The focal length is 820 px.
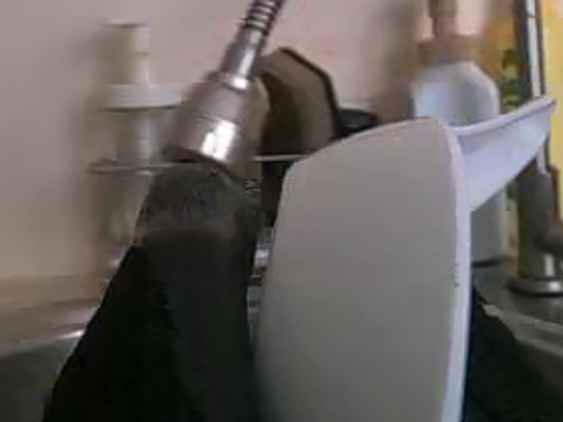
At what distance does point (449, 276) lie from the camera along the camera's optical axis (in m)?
0.06

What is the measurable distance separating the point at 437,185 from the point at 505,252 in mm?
498

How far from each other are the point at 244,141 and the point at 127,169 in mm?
192

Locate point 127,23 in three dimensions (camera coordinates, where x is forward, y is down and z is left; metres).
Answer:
(0.527, -0.125, 0.102)

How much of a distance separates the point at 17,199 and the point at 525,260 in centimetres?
34.9

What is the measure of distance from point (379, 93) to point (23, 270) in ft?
0.95

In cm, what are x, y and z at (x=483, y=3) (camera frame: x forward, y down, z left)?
(58.8, -15.1, -14.6)

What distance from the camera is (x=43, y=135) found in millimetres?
577

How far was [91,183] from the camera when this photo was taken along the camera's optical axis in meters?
0.56

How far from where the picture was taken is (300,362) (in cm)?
6.8

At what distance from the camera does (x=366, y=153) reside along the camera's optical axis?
0.08 meters

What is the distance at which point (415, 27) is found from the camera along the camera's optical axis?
1.930 ft

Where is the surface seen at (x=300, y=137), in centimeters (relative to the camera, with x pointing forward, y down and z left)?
(52.3, -4.7, -1.2)

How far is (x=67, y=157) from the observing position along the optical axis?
58.1cm

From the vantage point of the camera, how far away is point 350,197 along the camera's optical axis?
2.92 inches

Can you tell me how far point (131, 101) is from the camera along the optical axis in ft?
1.74
